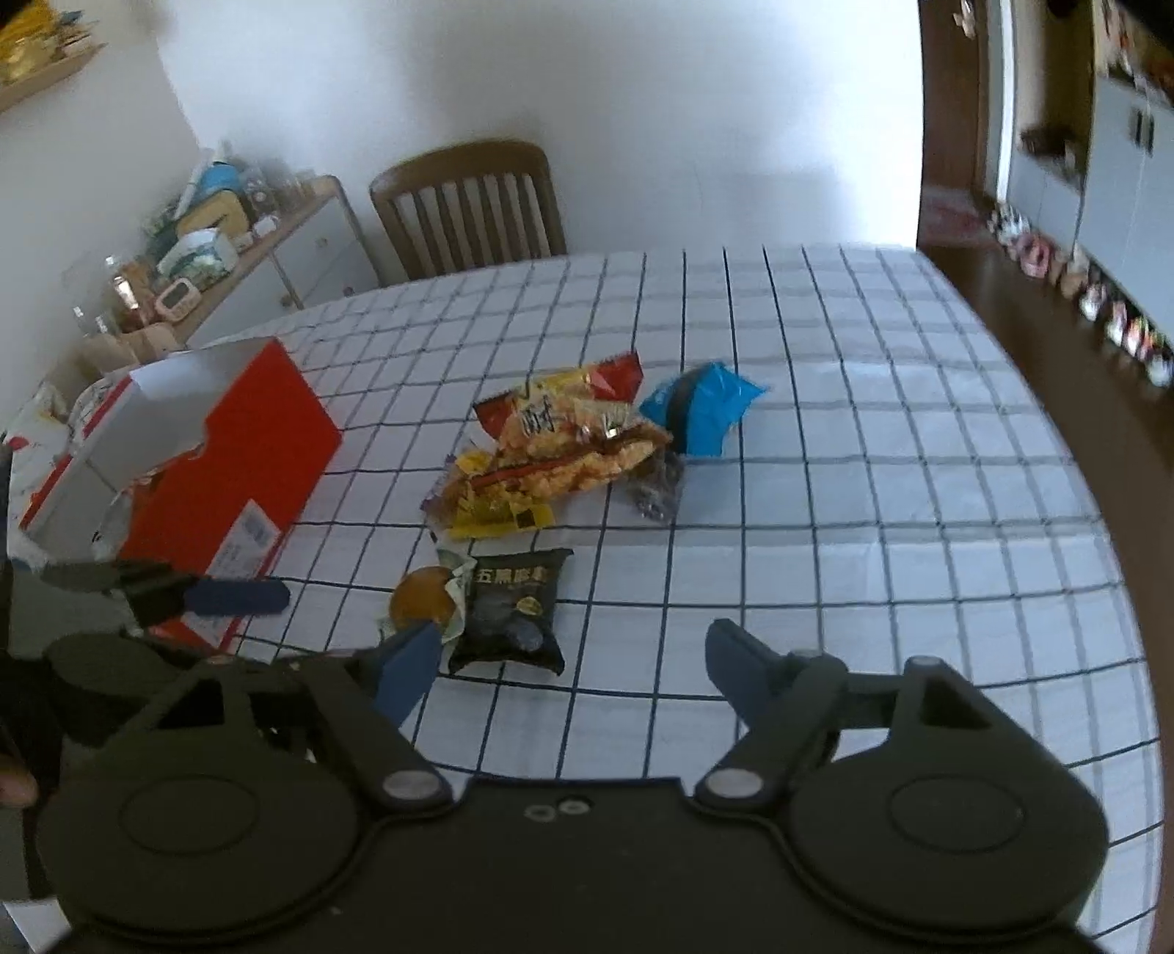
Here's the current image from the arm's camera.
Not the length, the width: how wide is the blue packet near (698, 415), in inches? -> About 1.7 in.
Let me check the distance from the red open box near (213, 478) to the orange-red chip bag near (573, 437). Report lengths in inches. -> Looks like 8.8 in.
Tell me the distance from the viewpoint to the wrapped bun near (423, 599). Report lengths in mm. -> About 253 mm.
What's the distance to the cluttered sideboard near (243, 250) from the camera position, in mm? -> It's about 857 mm away.
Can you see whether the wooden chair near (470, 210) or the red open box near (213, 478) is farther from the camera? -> My answer is the wooden chair.
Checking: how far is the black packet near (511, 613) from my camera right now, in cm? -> 24.3 cm from the camera.
